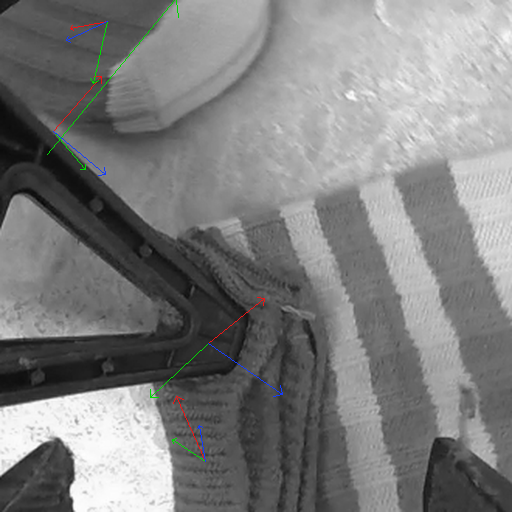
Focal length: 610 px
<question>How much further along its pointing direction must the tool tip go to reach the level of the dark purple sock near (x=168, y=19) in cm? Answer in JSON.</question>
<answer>{"answer_cm": 10.6}</answer>
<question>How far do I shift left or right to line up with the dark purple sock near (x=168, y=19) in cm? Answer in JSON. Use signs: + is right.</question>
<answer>{"right_cm": -2.2}</answer>
